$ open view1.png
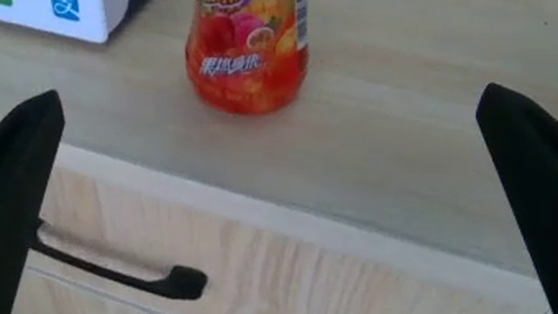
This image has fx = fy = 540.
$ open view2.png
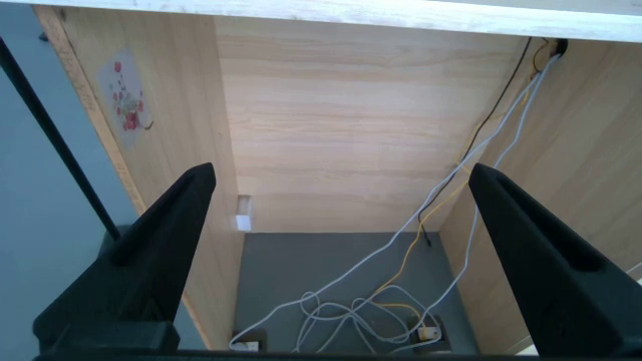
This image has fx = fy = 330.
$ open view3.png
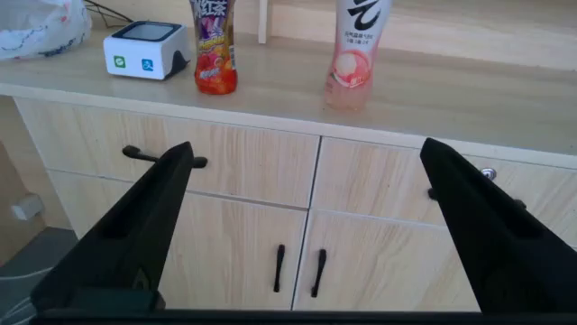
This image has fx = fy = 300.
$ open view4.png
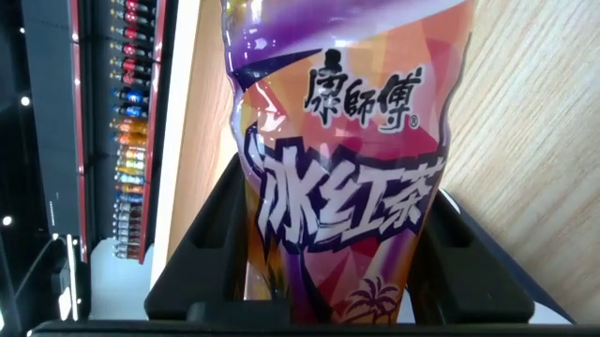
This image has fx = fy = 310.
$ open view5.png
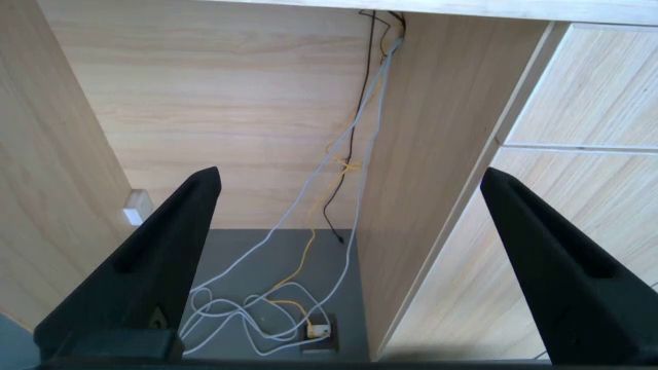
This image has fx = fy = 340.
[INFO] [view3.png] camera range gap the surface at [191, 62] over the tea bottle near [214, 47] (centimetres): 15
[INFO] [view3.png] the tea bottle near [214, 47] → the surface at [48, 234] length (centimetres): 136
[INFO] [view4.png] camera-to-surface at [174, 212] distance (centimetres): 21
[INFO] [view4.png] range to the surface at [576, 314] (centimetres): 15
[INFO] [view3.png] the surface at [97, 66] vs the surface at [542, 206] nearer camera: surface at [542, 206]
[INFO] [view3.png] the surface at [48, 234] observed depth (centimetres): 127
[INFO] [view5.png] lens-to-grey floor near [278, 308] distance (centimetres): 99
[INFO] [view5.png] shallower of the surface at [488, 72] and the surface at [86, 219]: surface at [488, 72]
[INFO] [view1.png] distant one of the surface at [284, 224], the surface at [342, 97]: surface at [342, 97]
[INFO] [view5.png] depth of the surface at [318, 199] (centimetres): 106
